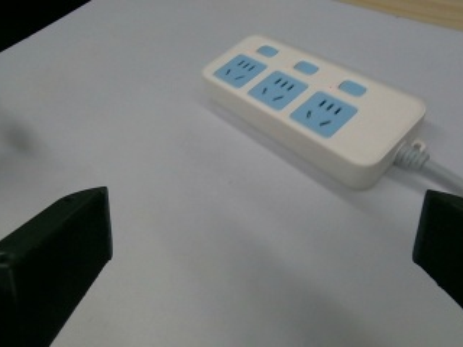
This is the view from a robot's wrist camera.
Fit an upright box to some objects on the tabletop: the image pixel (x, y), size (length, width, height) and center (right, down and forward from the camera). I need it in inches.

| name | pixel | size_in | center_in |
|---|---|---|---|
| white power strip | [352, 126] | [6.3, 2.8, 1.2] | [2.1, -2.1, 9.6] |

